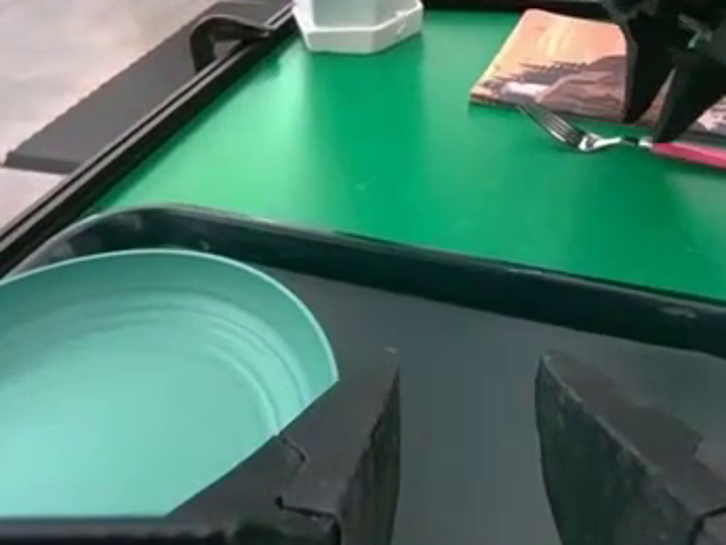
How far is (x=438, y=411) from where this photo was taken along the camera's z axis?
34.2 centimetres

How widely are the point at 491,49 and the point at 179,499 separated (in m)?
0.475

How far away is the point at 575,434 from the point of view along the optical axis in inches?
3.28

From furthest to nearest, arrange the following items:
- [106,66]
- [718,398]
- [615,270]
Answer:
[106,66] > [615,270] > [718,398]

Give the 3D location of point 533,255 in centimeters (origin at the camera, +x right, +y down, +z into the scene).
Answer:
(10.3, -1.0, 40.6)

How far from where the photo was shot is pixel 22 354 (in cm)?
38.1

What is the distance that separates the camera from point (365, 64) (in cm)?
62.2

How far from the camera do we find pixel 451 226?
17.18 inches

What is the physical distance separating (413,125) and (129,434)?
31.3 centimetres

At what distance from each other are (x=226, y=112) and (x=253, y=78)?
2.35 inches

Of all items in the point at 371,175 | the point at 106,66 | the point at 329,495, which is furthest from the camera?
the point at 106,66

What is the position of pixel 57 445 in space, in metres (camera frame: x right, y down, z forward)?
(-0.148, 0.084, 0.343)

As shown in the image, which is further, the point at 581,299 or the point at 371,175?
the point at 371,175

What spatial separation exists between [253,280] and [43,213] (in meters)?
0.211

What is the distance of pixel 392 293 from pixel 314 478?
341 millimetres

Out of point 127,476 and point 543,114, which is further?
point 543,114

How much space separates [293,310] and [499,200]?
0.177 m

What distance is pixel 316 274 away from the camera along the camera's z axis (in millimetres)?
424

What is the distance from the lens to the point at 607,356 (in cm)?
34.7

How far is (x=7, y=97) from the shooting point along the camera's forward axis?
2626 millimetres

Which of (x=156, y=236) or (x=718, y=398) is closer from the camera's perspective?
(x=718, y=398)

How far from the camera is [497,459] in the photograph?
0.320 metres

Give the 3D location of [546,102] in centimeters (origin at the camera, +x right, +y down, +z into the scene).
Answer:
(14.5, -13.5, 52.7)
